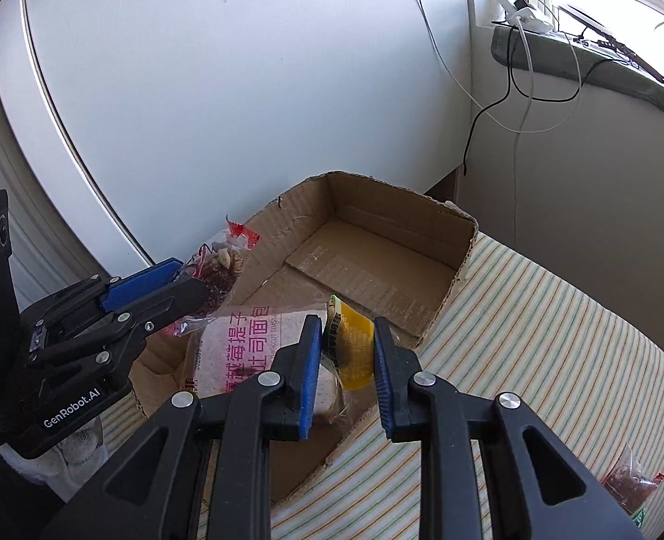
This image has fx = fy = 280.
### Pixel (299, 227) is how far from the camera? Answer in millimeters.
It's about 282 millimeters away.

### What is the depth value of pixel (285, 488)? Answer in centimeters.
About 15 centimeters from the camera.

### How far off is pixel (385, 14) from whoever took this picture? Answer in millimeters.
Its depth is about 243 millimeters.

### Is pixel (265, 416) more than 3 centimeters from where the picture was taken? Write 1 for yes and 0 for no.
1

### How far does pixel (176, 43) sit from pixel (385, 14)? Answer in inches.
The distance is about 10 inches.

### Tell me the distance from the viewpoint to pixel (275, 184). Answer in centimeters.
That's 30 centimeters.

